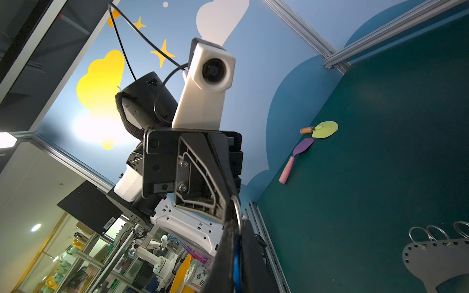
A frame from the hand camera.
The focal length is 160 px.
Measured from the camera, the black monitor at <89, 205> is 76 cm away.
